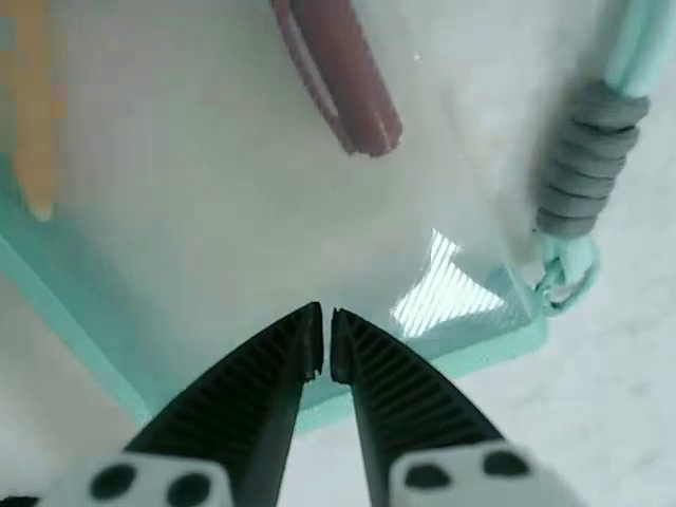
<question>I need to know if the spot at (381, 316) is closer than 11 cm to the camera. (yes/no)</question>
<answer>No.</answer>
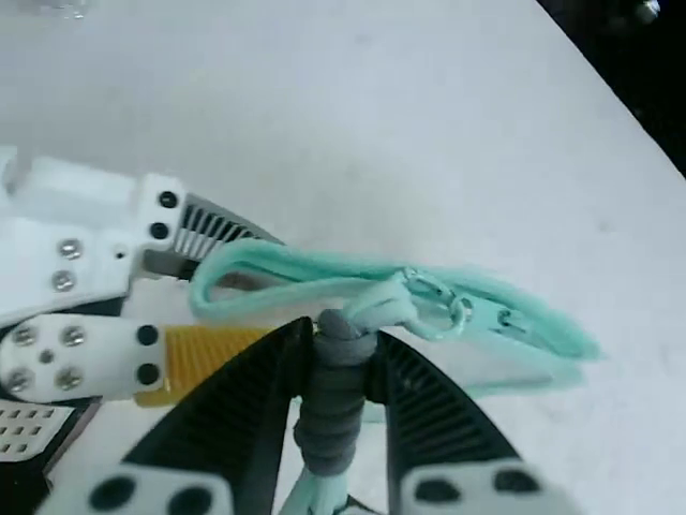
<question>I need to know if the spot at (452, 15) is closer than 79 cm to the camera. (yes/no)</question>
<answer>Yes.</answer>
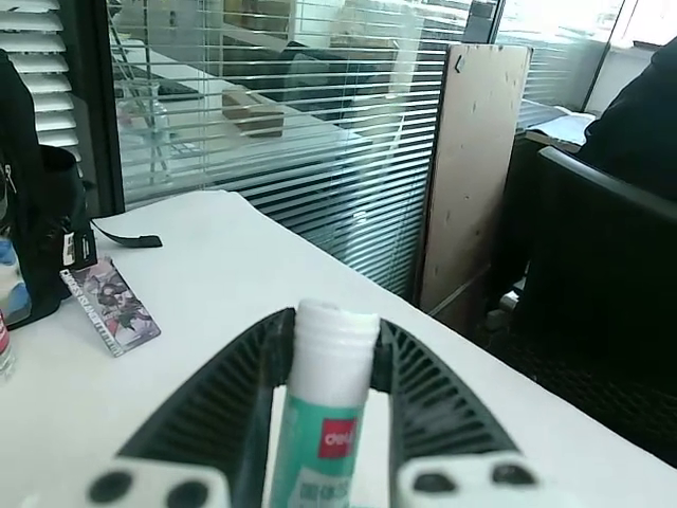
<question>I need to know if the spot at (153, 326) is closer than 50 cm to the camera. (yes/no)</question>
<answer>Yes.</answer>
